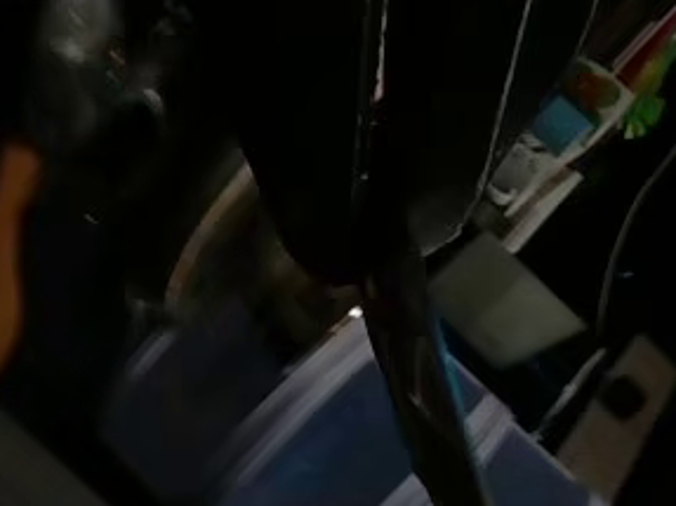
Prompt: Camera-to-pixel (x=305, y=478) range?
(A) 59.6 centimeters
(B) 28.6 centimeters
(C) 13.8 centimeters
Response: A

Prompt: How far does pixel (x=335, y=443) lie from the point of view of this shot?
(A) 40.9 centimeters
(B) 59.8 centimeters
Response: B

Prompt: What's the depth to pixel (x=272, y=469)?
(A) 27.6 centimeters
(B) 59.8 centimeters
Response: B

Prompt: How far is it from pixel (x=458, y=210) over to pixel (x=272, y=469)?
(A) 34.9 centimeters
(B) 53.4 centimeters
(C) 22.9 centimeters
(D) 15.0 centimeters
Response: B

